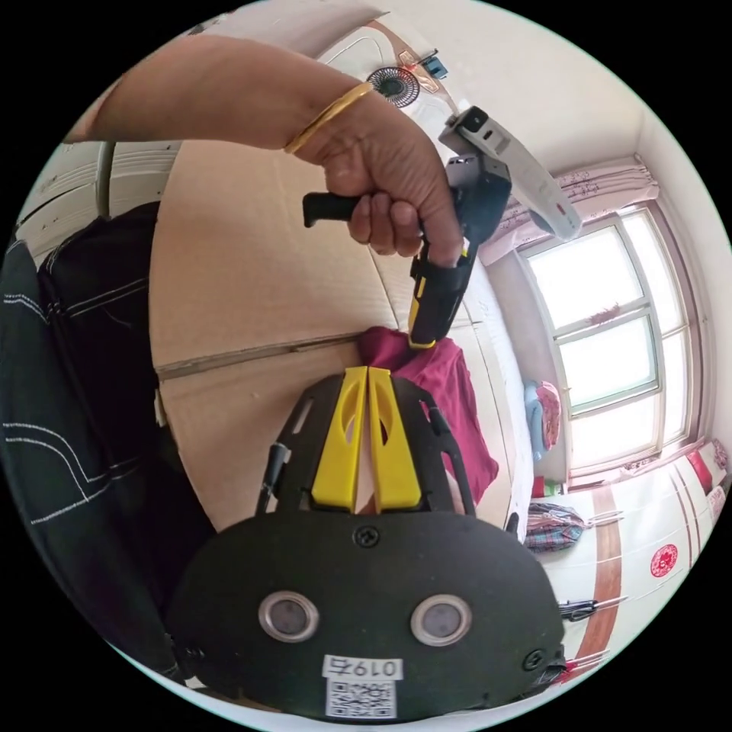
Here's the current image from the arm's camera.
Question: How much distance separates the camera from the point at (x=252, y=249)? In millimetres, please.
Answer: 137

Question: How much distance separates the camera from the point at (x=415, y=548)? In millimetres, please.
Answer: 41

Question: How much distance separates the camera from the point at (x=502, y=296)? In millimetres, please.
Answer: 1699

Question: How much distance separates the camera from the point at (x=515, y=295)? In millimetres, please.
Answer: 1633

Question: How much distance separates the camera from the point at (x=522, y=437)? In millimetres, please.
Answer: 1049

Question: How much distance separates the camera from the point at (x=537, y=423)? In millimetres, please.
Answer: 1342

